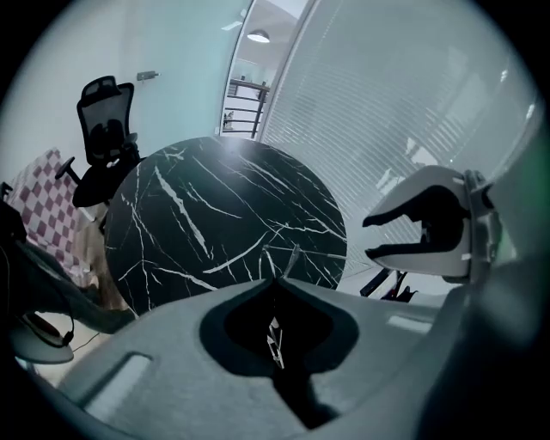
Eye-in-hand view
- farther from camera (the point at x=301, y=97 vs the point at x=245, y=183): The point at x=301, y=97.
- less depth (the point at x=266, y=191 vs the point at x=193, y=223): The point at x=193, y=223.
- closest between the point at x=330, y=173 and the point at x=232, y=216: The point at x=232, y=216.
- the point at x=290, y=214 camera range: 15.8 inches.
- distance the point at x=245, y=183 to the point at x=290, y=214: 7.1 inches.
